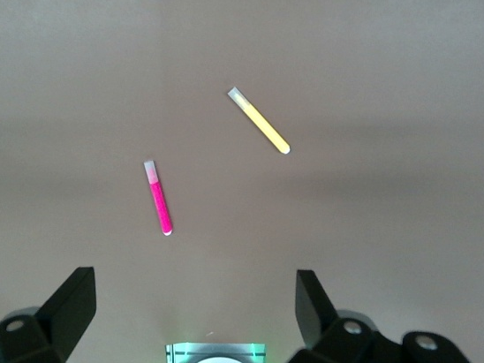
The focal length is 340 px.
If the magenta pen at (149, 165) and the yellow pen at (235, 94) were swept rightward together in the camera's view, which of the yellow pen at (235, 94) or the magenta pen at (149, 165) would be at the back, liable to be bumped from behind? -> The magenta pen
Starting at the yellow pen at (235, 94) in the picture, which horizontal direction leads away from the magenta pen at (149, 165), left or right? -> Right
